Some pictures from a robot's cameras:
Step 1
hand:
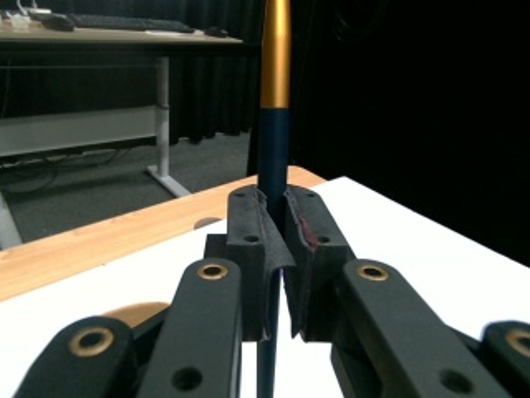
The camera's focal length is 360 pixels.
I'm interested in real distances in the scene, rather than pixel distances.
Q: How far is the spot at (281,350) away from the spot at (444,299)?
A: 0.189 meters
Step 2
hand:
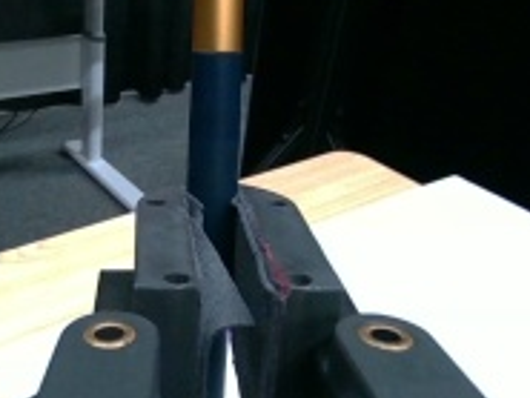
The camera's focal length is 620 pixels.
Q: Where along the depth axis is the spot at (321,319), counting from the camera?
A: 0.081 meters
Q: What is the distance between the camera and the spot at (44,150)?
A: 1.874 meters
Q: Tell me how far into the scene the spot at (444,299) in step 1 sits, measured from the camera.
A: 0.373 meters
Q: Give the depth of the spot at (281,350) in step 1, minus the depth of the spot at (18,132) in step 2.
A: -1.658 meters
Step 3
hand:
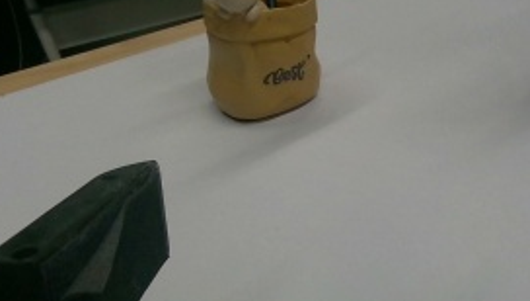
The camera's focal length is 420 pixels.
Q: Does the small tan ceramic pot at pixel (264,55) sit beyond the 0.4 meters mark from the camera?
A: No
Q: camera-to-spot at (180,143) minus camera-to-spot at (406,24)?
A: -0.142 meters
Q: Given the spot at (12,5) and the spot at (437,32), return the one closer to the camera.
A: The spot at (437,32)
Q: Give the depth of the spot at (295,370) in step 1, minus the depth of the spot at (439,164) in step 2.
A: -0.957 meters
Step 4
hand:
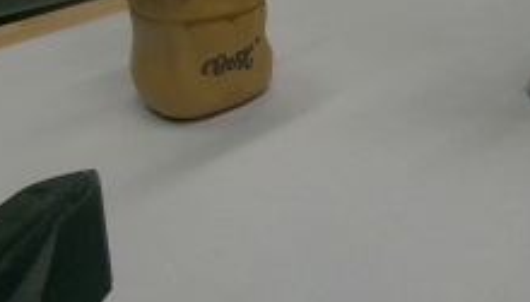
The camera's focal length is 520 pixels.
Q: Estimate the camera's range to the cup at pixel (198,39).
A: 0.279 meters
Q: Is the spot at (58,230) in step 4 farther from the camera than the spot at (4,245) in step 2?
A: No
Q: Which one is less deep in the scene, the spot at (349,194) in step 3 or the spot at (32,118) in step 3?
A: The spot at (349,194) in step 3
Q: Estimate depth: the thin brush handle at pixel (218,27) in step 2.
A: 0.106 meters
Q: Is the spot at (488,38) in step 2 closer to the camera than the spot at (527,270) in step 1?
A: No
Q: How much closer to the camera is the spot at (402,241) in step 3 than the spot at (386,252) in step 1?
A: 0.221 meters
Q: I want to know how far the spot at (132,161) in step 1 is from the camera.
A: 2.040 meters
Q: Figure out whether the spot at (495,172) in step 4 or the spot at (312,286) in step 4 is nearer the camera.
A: The spot at (312,286) in step 4
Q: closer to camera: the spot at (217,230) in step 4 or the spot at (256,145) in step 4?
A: The spot at (217,230) in step 4
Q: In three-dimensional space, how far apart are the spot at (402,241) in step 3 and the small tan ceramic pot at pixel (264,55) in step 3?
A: 0.148 meters
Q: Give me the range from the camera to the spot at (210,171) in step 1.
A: 2.136 meters
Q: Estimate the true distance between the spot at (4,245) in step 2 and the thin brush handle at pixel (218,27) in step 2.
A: 1.467 meters
